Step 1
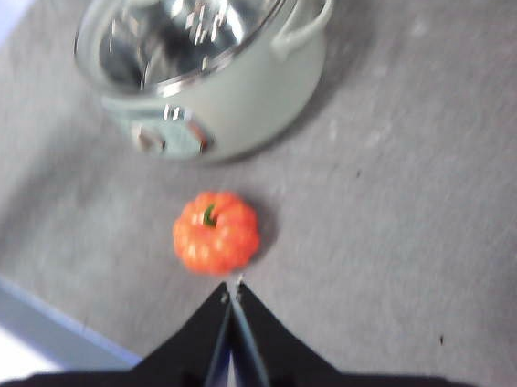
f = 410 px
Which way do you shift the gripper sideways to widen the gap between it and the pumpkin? right
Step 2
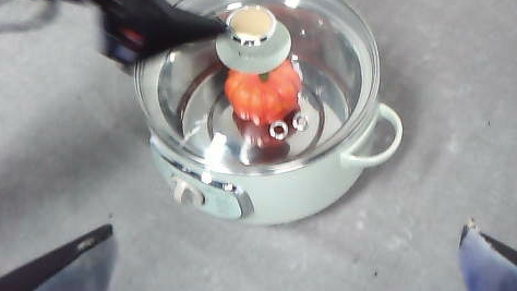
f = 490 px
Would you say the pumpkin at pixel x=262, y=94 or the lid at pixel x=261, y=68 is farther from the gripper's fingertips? the pumpkin
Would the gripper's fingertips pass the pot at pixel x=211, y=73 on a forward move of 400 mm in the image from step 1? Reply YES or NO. YES
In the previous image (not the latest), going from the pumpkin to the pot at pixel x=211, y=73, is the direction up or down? up
